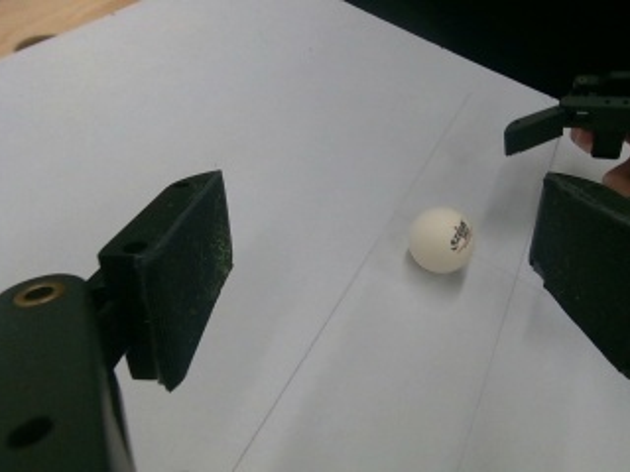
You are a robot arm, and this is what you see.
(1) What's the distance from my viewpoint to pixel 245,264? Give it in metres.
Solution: 0.25
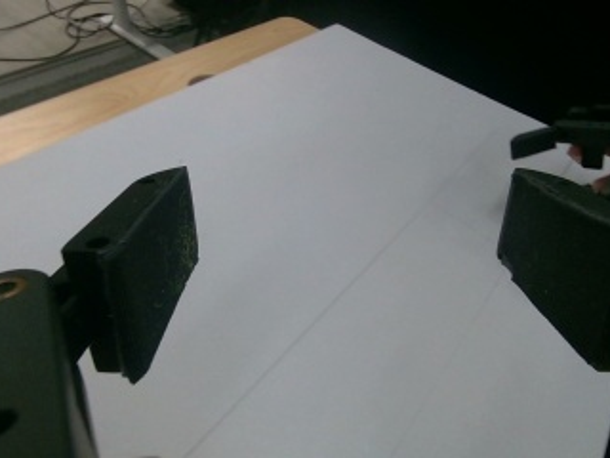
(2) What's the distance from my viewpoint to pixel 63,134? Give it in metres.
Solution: 0.44
